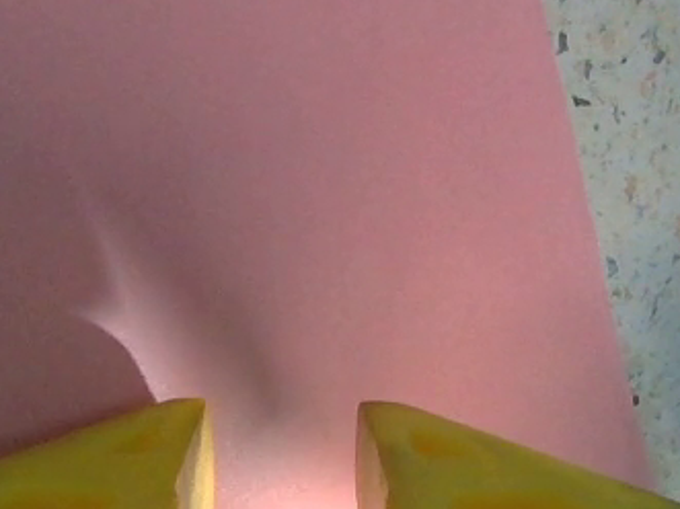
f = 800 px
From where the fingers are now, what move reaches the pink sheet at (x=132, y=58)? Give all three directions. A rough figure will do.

2 centimetres left / 4 centimetres up / 1 centimetre forward

